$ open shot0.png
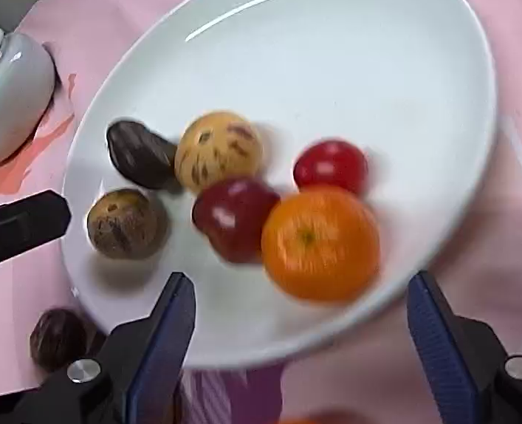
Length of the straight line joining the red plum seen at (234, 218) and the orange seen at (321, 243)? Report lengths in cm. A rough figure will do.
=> About 4 cm.
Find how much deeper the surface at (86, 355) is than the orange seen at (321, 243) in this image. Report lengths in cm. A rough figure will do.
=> Around 9 cm, I think.
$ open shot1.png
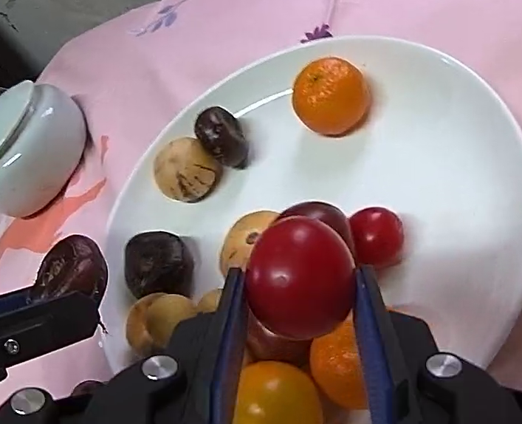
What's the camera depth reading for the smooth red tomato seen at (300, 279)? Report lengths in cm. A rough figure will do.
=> I'd estimate 11 cm.
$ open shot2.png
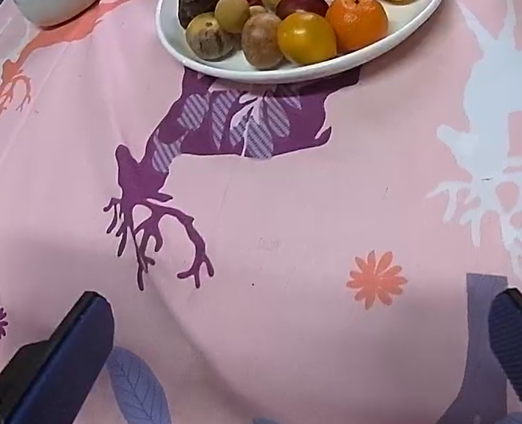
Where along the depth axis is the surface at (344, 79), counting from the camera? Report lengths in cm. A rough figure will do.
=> Close to 31 cm.
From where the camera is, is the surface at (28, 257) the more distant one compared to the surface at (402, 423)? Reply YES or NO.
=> YES
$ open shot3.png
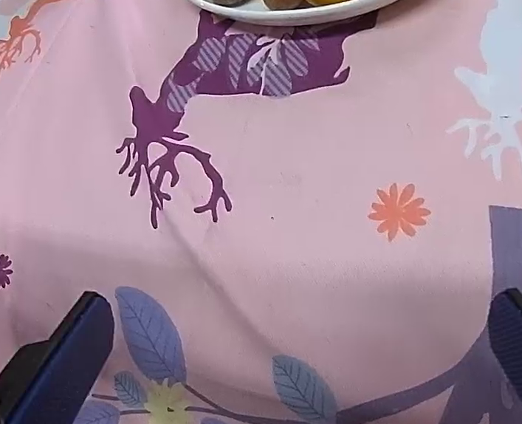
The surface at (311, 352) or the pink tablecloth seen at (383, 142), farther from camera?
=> The pink tablecloth seen at (383, 142) is the more distant one.
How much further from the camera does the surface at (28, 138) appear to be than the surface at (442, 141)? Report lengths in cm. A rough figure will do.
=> About 11 cm.
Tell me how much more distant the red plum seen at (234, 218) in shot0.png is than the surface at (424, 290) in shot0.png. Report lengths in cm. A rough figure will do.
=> My estimate is 8 cm.
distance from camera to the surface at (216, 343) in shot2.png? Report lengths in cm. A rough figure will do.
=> Close to 26 cm.
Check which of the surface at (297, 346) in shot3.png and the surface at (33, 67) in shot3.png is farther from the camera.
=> My answer is the surface at (33, 67) in shot3.png.
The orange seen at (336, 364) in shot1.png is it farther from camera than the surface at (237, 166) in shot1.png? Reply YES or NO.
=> NO
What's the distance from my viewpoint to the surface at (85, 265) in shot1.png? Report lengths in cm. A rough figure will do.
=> Maybe 17 cm.
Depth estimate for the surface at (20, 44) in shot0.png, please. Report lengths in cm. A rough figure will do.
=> 37 cm, roughly.
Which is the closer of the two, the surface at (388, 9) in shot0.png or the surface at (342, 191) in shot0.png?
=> The surface at (342, 191) in shot0.png, it seems.
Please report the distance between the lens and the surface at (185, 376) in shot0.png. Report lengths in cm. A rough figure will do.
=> 21 cm or so.
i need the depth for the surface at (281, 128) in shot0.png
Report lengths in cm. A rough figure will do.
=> Roughly 24 cm from the viewpoint.
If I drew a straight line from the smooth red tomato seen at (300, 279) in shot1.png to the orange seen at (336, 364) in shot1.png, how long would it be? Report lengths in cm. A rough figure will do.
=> Close to 8 cm.
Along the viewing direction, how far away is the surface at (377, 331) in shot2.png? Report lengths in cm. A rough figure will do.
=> Its depth is about 23 cm.
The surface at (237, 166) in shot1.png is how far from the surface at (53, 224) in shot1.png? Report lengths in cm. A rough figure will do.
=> Straight line: 20 cm.
